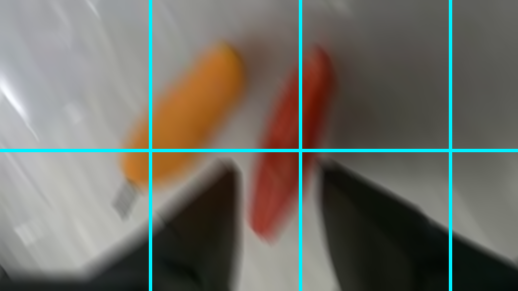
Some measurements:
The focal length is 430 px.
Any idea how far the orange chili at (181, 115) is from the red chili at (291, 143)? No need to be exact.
Roughly 0.03m
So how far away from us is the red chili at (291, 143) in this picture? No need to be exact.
Roughly 0.10m
